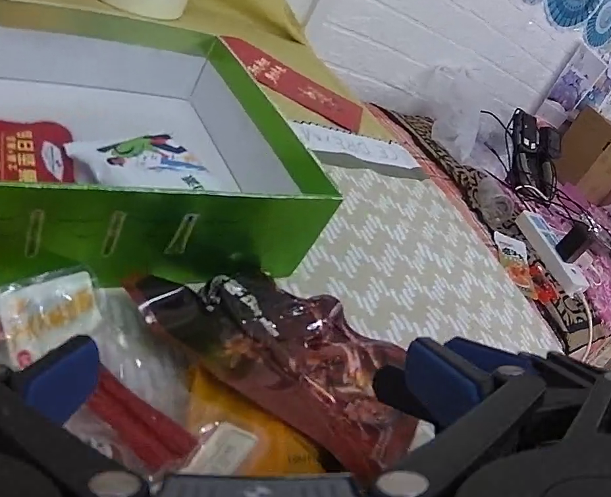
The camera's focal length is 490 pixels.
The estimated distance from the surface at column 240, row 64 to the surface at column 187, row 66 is six centimetres.
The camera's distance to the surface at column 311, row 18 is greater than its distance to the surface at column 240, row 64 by forty-three centimetres.
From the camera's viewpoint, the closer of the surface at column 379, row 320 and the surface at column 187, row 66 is the surface at column 379, row 320.
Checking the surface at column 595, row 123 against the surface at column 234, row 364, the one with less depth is the surface at column 234, row 364.
